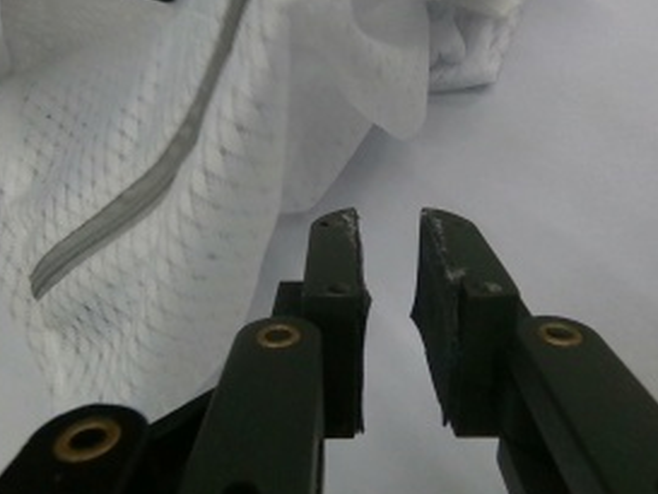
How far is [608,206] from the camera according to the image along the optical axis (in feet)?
0.51

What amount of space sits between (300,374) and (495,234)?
0.11m

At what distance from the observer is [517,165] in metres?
0.17

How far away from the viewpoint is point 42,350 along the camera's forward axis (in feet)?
0.59

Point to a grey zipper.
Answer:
(157, 179)

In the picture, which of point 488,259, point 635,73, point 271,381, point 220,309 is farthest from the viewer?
point 635,73

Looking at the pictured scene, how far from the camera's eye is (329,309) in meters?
0.08

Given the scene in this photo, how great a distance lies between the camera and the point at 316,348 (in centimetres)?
6.8

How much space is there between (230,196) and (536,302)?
0.296 feet

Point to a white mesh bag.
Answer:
[90,83]

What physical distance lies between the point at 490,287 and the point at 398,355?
7.8 cm

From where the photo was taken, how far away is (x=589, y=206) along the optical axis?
0.518 ft

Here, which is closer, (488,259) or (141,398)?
(488,259)

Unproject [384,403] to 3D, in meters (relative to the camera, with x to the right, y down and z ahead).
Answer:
(0.016, 0.044, 0.146)

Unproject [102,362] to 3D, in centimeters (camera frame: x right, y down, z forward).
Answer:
(-7.0, 3.6, 16.5)

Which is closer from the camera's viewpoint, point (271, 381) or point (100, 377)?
point (271, 381)

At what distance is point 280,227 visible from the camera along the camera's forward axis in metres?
0.19

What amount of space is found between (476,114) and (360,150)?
4.4 centimetres

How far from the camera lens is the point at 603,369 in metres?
0.07
